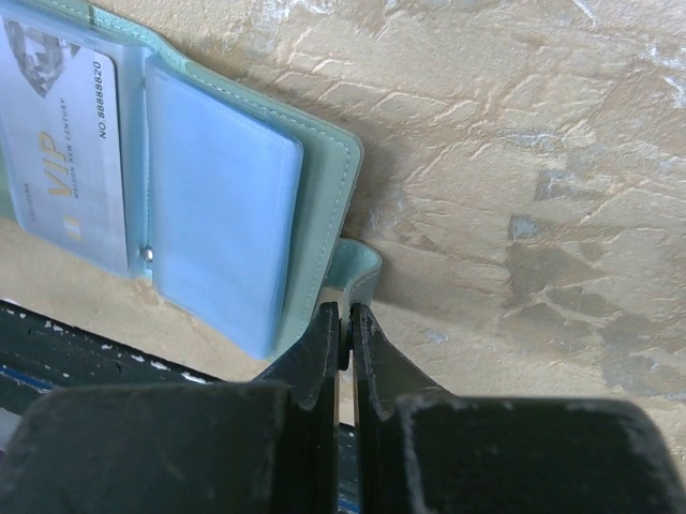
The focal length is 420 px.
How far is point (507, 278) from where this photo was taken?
0.453 feet

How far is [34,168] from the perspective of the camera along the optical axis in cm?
16.0

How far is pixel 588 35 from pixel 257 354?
146 millimetres

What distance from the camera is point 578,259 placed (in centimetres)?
12.7

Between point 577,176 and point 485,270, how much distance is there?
40mm

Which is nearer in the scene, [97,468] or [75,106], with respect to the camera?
[97,468]

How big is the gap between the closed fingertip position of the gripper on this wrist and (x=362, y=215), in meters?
0.035

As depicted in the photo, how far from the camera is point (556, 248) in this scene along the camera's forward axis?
12.8cm

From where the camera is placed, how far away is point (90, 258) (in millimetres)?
178

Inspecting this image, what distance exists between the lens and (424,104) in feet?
0.387

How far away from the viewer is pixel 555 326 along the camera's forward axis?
0.464 feet

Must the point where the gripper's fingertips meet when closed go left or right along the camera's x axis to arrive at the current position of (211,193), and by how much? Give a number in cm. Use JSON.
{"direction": "left", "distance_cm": 4.4}

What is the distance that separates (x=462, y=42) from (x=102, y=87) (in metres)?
0.109

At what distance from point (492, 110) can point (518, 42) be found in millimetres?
17

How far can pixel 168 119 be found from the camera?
13.1 centimetres

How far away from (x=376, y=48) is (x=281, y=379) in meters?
0.090

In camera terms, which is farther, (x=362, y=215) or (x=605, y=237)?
(x=362, y=215)

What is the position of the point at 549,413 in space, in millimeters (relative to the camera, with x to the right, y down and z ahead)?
(15, 12, 32)

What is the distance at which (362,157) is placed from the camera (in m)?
0.121

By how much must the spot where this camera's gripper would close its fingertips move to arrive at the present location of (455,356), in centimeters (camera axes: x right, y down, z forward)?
(4.1, 1.8, 1.2)

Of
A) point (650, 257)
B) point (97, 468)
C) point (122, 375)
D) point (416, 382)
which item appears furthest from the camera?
point (122, 375)

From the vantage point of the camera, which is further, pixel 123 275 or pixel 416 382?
pixel 123 275

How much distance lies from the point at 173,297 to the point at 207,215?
2.04 inches

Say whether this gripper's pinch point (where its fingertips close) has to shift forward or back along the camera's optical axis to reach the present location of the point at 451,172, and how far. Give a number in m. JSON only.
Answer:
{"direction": "back", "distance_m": 0.024}

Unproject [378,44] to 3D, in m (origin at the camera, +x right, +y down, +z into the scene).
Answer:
(0.007, -0.059, 0.114)

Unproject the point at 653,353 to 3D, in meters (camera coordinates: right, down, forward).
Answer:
(0.099, 0.030, 0.136)

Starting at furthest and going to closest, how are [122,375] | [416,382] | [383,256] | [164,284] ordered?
[122,375], [164,284], [383,256], [416,382]
